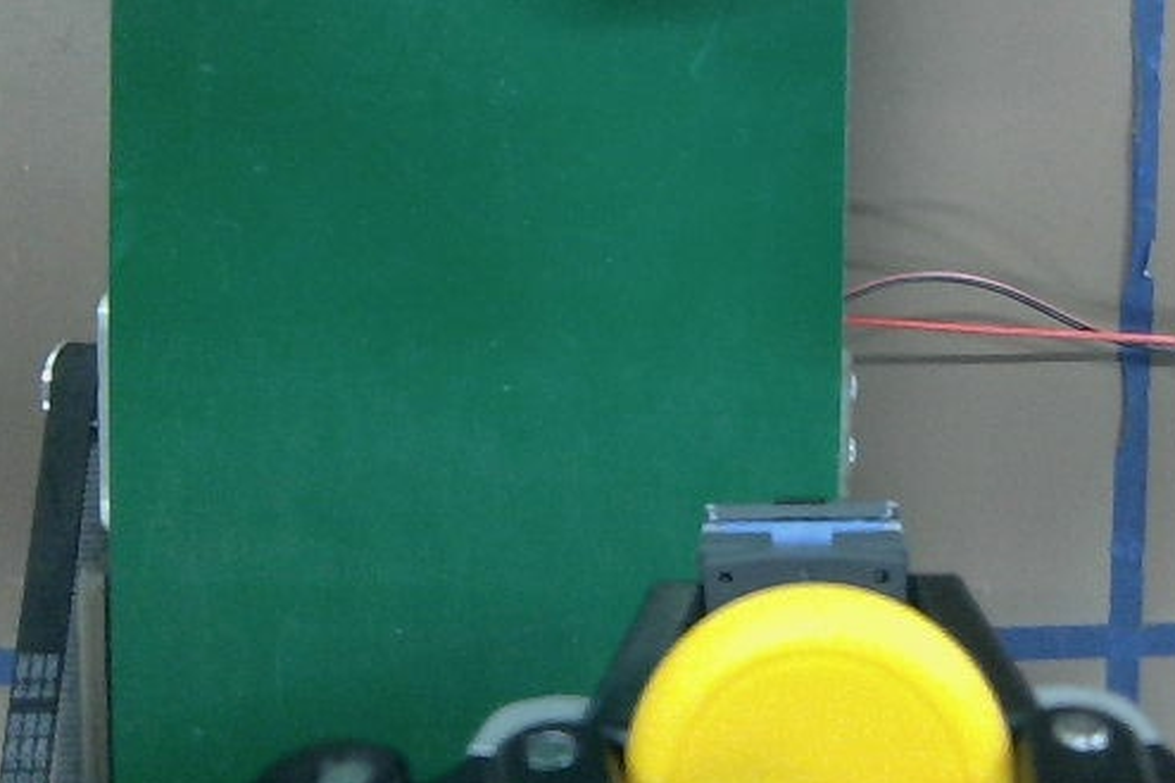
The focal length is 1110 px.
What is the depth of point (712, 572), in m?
0.156
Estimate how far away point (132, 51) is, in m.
0.217
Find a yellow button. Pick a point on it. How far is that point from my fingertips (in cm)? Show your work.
Where the fingertips would meet: at (799, 641), depth: about 16.0 cm
Yellow button: at (817, 696), depth: about 12.5 cm
Forward = object depth - fingertip depth = 12.5 - 16.0 = -3.5 cm
Right of the fingertips: about -0.1 cm
Down from the fingertips: about -0.7 cm
Total distance = sqrt(forward^2 + right^2 + down^2) = sqrt((-3.5)^2 + (-0.1)^2 + (-0.7)^2) = 3.6 cm
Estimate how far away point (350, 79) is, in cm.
22.1
